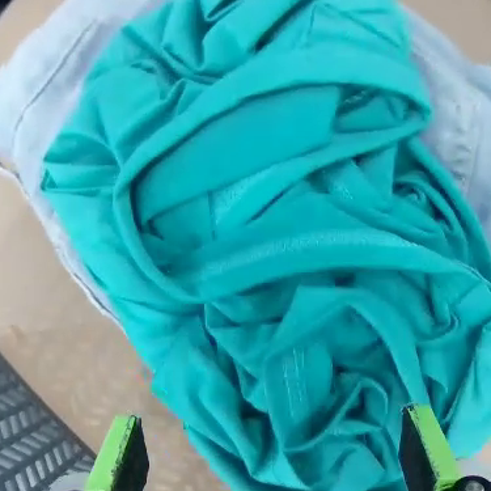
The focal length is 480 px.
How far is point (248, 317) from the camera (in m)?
0.166
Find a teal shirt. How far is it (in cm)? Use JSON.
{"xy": [290, 249], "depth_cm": 15.6}
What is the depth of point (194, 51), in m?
0.167
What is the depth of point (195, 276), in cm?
16.2
